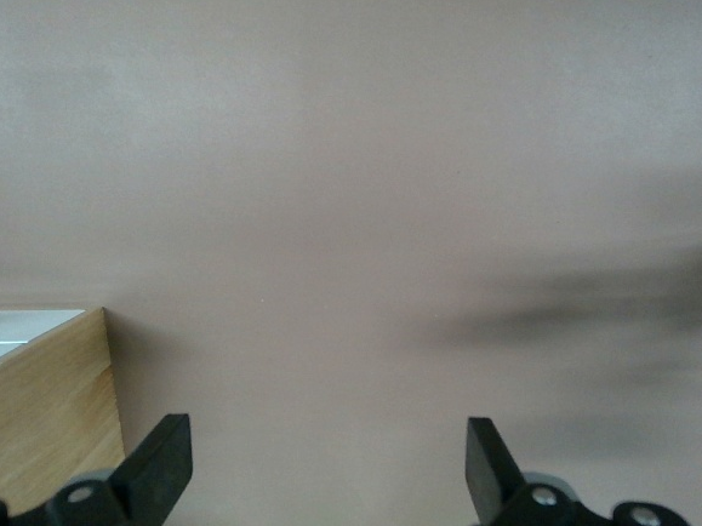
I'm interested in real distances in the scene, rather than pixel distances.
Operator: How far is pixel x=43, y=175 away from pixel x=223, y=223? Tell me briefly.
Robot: roughly 20.4 cm
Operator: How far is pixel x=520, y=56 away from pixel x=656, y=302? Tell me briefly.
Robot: roughly 31.9 cm
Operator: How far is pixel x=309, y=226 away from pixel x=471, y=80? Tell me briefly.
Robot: roughly 22.8 cm
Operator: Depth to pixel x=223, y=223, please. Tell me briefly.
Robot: It's 52.3 cm away.
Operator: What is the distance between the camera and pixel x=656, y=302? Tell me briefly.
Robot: Roughly 52.8 cm.
